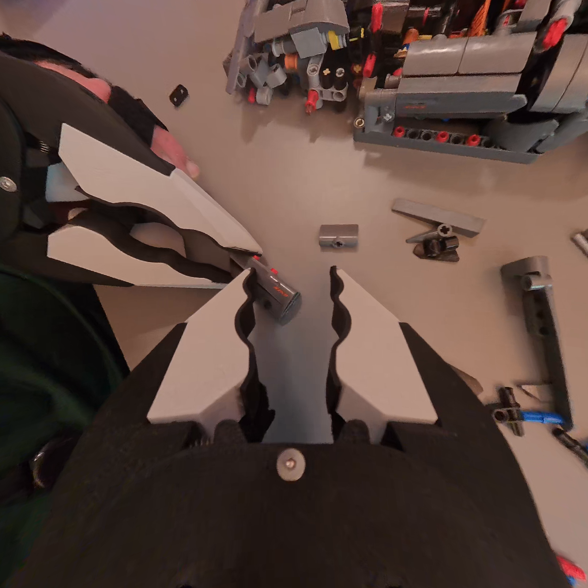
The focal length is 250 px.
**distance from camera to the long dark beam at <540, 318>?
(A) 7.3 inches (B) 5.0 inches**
B

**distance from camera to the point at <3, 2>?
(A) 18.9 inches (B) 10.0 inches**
B

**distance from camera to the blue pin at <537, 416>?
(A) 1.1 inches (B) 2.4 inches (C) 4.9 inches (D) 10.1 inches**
C

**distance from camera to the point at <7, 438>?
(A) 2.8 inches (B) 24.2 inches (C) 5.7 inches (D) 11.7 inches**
C

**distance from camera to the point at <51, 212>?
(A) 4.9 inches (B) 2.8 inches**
A

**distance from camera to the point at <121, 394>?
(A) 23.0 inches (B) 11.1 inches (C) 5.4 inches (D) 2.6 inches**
D

